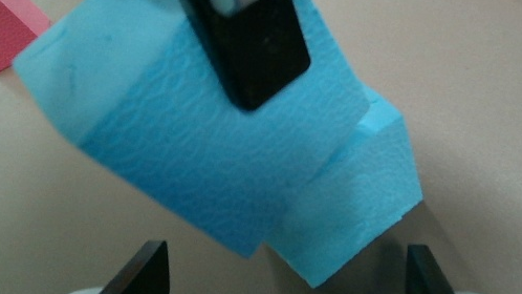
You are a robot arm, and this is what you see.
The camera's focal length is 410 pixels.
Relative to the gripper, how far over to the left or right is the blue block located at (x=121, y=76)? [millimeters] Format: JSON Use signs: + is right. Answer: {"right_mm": -32}
